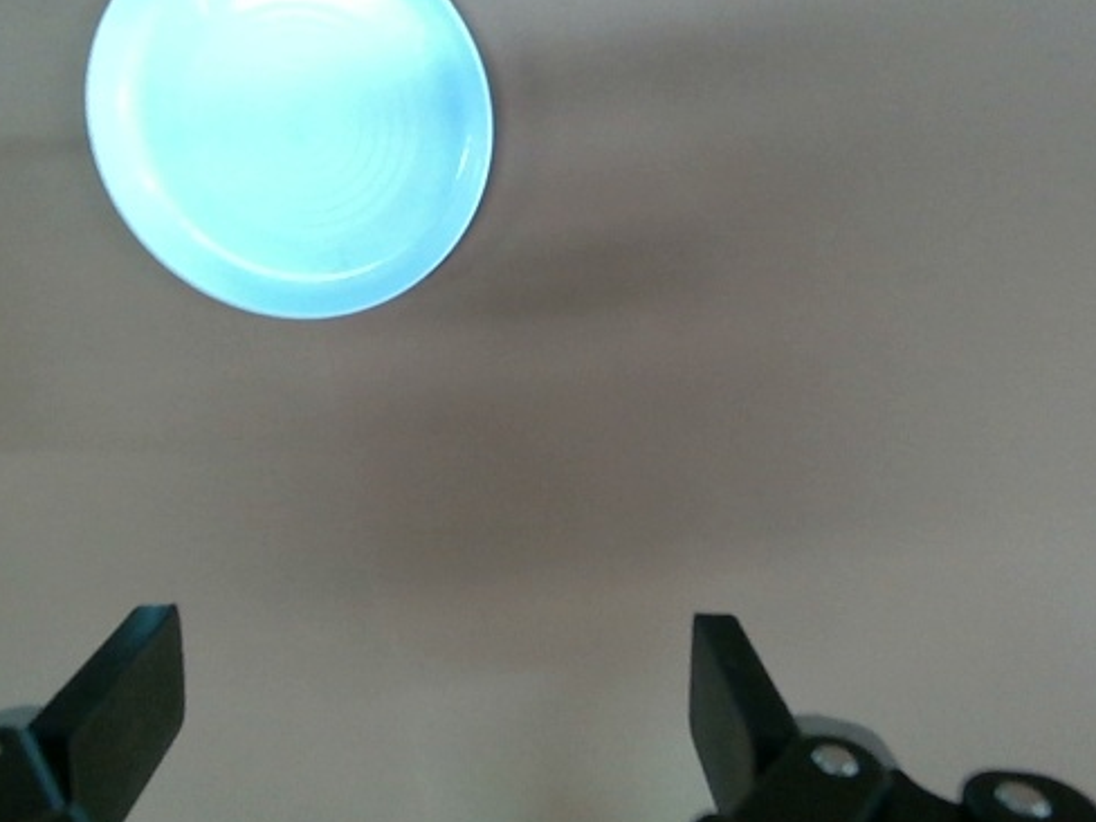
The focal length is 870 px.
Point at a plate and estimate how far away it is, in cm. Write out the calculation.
Pixel: (288, 95)
Edges: (88, 114), (490, 114)
Apparent size = 490 - 88 = 402 px
Real size ~ 18.9 cm
Distance from the camera = focal length * real size / apparent size = 870 * 18.9 / 402 = 40.9 cm
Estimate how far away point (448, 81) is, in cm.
40.4
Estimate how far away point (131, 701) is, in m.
0.129
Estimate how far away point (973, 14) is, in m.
0.397
